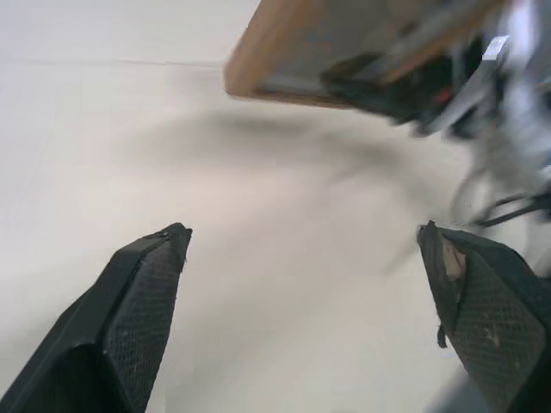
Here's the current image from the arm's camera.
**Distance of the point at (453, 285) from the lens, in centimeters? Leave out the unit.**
8.2

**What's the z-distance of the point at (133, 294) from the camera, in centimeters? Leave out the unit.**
6.6

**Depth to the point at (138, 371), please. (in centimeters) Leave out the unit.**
6.7

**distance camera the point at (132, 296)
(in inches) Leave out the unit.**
2.6

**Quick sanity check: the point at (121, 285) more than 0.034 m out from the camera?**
yes

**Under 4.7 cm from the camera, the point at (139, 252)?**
no

